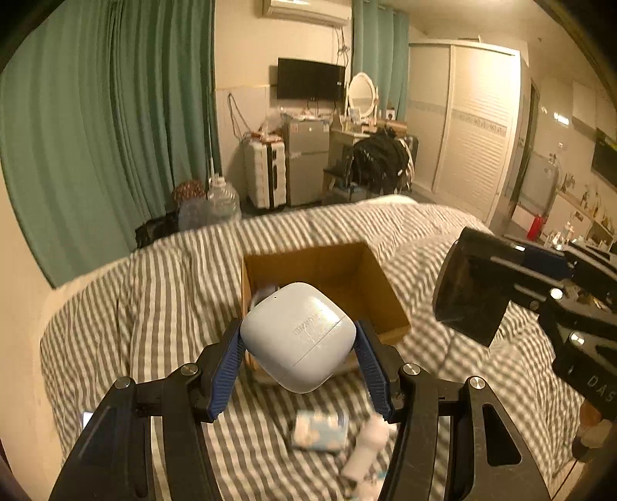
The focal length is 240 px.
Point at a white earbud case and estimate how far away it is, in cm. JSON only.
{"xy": [297, 335], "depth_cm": 10.1}
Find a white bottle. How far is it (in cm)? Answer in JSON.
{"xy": [366, 451], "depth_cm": 22.3}
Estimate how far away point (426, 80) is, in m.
1.894
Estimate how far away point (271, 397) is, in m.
0.310
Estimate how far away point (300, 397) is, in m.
0.311
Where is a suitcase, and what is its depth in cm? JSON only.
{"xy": [266, 177], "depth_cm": 186.5}
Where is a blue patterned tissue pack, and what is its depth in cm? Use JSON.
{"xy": [320, 430], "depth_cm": 25.7}
